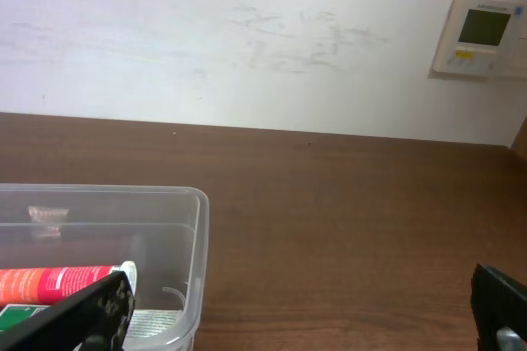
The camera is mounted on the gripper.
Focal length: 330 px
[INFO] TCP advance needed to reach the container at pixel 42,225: 14.9 cm
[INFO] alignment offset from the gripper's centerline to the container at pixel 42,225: 20.3 cm to the left / 8.0 cm down
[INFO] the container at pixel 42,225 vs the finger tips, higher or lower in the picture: higher
